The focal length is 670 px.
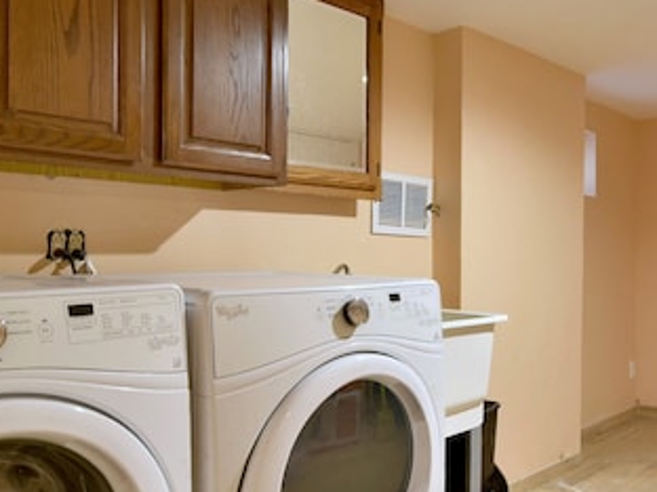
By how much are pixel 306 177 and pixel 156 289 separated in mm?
1118

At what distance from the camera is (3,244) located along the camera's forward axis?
1.83 metres

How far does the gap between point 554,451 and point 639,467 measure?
0.53m

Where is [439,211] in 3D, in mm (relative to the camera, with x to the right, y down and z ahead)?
(473, -147, 2778)

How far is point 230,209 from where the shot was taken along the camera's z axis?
225 centimetres

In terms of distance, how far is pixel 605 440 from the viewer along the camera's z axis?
375 cm

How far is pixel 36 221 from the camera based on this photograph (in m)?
1.88

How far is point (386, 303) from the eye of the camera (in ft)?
5.02

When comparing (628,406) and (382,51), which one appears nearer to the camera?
(382,51)

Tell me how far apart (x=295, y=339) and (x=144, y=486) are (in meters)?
0.37

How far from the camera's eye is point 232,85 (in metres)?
1.90

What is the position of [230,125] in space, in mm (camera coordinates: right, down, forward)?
(-255, -333, 1908)

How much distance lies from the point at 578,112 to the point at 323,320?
2.43 m

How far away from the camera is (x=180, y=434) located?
123 centimetres

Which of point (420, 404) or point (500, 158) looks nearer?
point (420, 404)

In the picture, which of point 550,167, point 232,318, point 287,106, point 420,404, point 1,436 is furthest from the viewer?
point 550,167

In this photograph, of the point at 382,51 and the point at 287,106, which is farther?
the point at 382,51

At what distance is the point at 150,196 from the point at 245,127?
1.20ft

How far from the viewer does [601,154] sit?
13.1ft

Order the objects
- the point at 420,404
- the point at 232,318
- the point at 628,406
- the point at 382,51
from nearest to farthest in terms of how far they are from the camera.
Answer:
the point at 232,318 < the point at 420,404 < the point at 382,51 < the point at 628,406

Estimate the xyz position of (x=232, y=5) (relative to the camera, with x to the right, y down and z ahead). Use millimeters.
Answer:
(-248, -659, 1895)

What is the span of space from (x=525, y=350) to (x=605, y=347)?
139cm

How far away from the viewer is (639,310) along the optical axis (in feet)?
14.3
